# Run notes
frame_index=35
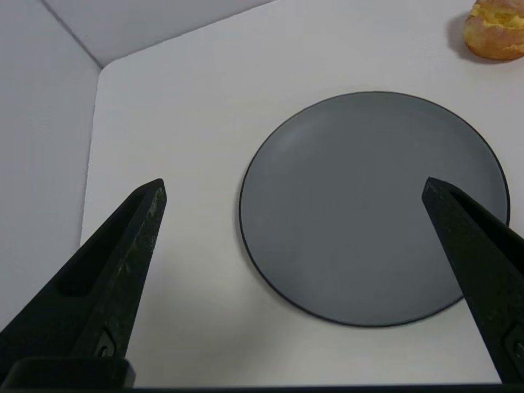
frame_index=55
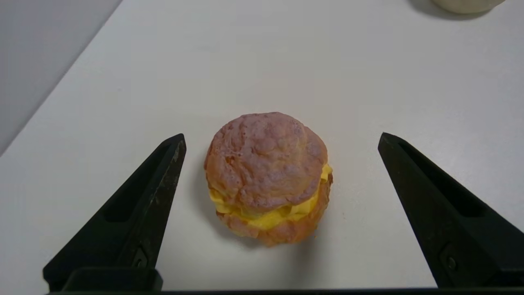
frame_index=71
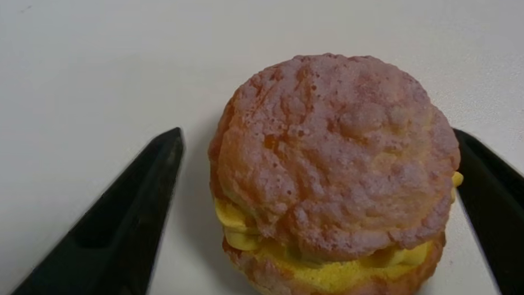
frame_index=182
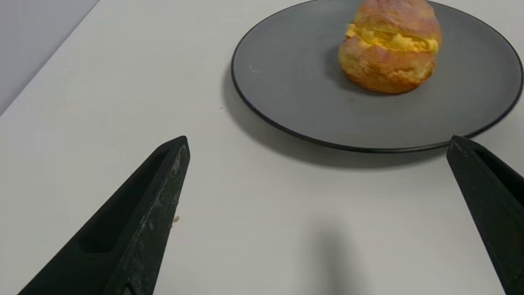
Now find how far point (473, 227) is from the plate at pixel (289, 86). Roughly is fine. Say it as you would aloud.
Seventeen centimetres

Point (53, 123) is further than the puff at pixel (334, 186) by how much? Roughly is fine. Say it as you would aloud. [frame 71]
Eight centimetres

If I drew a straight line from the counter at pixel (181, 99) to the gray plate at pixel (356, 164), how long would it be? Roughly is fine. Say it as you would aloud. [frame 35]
Twenty-five centimetres

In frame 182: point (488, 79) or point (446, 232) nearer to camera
Point (446, 232)

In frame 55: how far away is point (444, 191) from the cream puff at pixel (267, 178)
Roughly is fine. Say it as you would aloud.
Seven centimetres

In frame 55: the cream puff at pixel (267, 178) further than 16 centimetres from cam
No

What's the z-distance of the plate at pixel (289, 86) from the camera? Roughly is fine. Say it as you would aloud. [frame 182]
Twenty-nine centimetres

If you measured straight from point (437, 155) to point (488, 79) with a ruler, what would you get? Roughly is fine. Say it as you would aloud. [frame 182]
Eight centimetres

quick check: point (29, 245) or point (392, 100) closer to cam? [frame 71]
Point (392, 100)

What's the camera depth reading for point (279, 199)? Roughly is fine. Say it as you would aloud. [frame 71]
Eight centimetres

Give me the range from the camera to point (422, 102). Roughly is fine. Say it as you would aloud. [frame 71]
Eight centimetres

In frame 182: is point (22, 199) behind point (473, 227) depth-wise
Yes

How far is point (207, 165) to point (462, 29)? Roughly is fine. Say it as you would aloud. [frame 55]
Twenty-two centimetres

